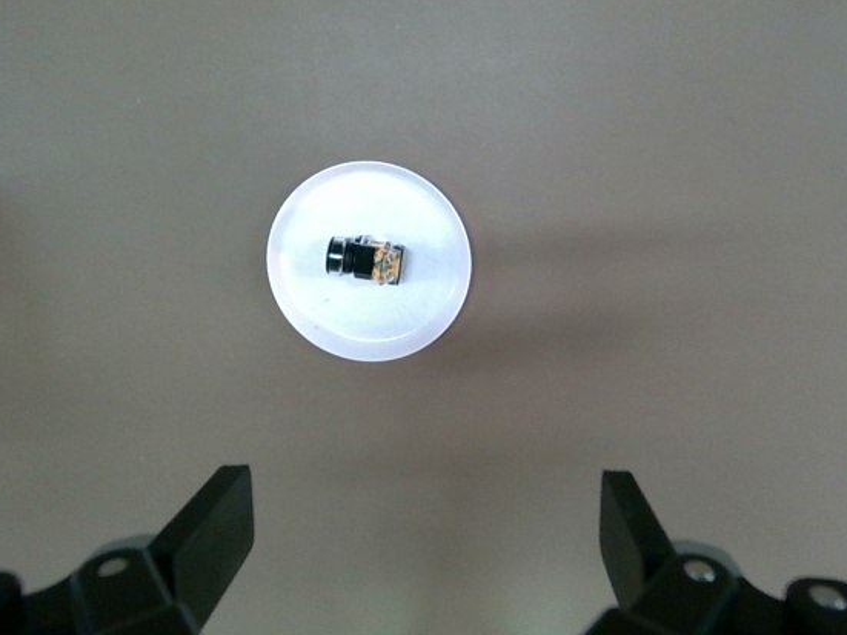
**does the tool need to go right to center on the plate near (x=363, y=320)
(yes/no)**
no

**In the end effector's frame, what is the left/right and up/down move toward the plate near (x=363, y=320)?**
Go 87 millimeters to the left and 35 millimeters down.

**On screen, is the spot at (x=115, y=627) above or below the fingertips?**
In the photo, the spot at (x=115, y=627) is below the fingertips.

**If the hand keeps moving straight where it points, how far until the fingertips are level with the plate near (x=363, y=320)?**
About 398 millimeters, forward only.

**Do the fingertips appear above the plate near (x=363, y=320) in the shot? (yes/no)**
No.

